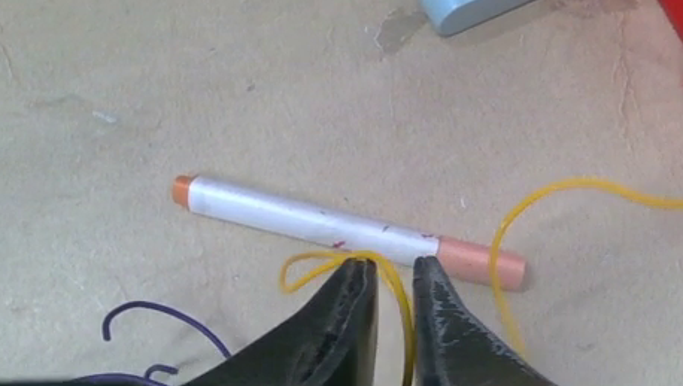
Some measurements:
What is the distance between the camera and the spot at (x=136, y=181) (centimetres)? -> 23.8cm
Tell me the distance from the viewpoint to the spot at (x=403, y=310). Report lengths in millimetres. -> 217mm
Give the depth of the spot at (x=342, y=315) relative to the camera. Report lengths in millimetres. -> 105mm
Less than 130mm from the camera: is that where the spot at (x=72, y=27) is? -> no
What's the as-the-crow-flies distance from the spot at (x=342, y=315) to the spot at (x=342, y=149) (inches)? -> 5.5in
